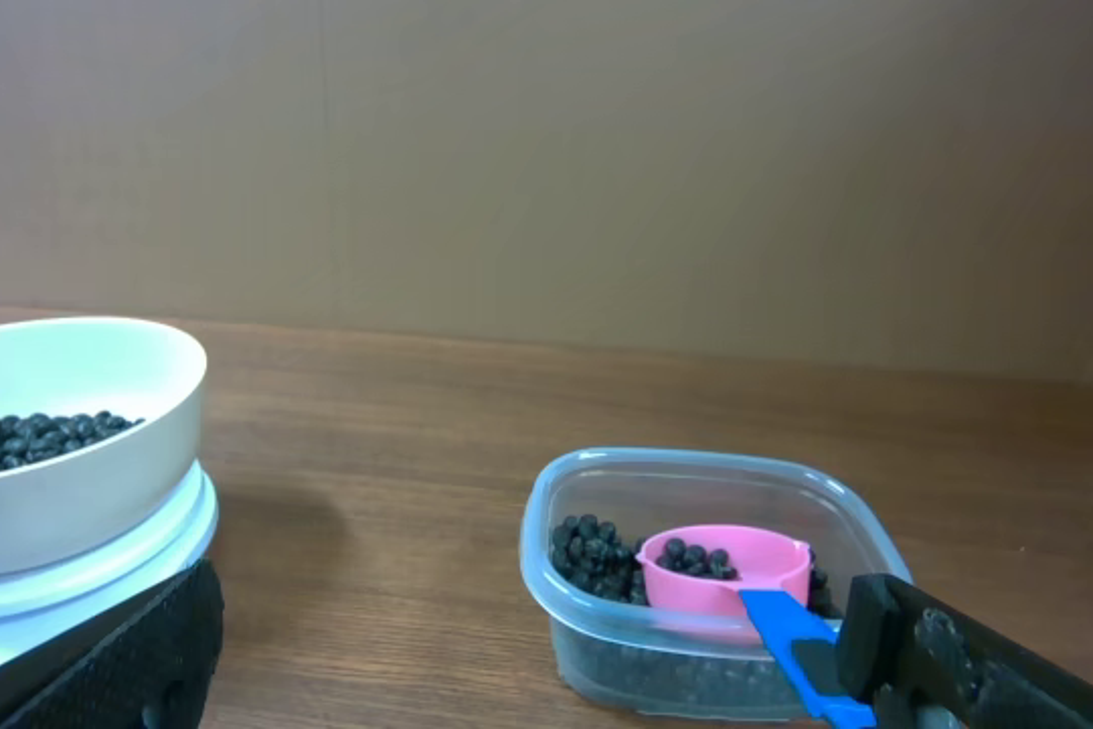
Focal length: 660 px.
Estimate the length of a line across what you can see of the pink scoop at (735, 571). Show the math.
Physical size ~ 7.1 cm
Edge pixels: (644, 571), (808, 571)
Size in the image = 808 - 644 = 164 px
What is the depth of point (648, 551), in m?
0.313
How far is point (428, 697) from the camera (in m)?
0.288
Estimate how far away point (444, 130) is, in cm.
55.9
